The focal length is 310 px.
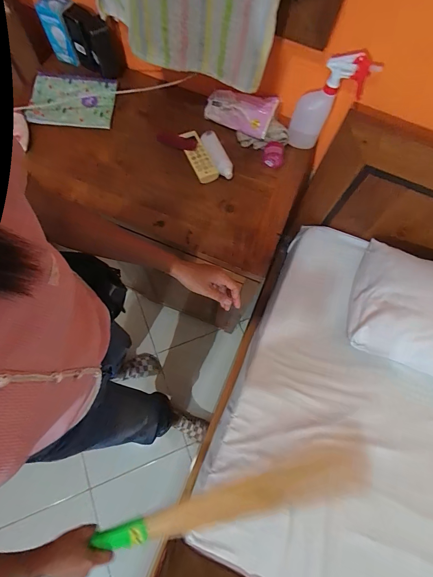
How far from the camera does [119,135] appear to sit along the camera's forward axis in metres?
0.789

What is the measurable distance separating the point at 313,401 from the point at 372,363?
0.673ft

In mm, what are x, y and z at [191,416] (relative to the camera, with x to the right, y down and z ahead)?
(-101, 523, 1254)

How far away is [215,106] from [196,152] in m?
0.139

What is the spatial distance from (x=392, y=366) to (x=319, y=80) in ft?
2.514

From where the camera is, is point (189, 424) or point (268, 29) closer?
point (268, 29)

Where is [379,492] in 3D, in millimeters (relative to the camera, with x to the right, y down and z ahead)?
(421, 528, 789)

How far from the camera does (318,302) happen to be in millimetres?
945

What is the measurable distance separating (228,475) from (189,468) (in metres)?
0.512

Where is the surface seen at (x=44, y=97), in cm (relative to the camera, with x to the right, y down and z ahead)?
(-44.6, -49.3, 79.1)

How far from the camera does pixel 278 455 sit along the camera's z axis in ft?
2.613

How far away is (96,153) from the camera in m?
0.774

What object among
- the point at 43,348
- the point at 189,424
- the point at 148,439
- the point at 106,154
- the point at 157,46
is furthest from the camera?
the point at 189,424

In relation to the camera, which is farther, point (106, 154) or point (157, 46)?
point (106, 154)

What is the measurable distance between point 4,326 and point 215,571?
2.768ft

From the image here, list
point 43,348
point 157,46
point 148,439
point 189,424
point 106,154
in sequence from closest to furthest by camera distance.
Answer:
point 43,348 → point 157,46 → point 106,154 → point 148,439 → point 189,424

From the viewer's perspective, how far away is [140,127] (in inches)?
31.32

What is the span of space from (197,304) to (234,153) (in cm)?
62.9

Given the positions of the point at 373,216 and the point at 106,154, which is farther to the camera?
the point at 373,216

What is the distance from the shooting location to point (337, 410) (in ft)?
2.773

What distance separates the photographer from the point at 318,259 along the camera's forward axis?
39.28 inches

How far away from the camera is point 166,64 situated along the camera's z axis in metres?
0.644

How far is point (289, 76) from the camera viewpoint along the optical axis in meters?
0.699
